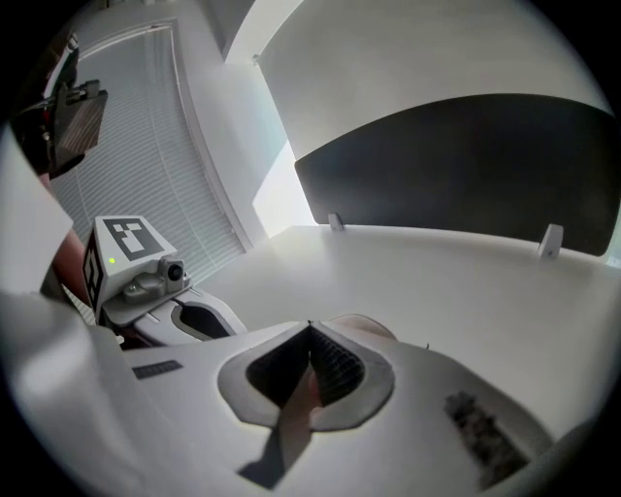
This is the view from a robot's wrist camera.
Figure out the depth difference between point [251, 266] and the closer point [264, 299]
A) 3.6 inches
B) 7.1 inches
B)
For this image, determine the depth of point [437, 205].
A) 8.8 inches
B) 6.1 inches
C) 12.6 inches
A)
Figure out the depth difference between point [421, 238] and the closer point [421, 259]
A) 1.8 inches
B) 3.0 inches
A)
Can you tell if point [368, 155] is more than 4 inches away from the camera?
A) Yes
B) No
A)
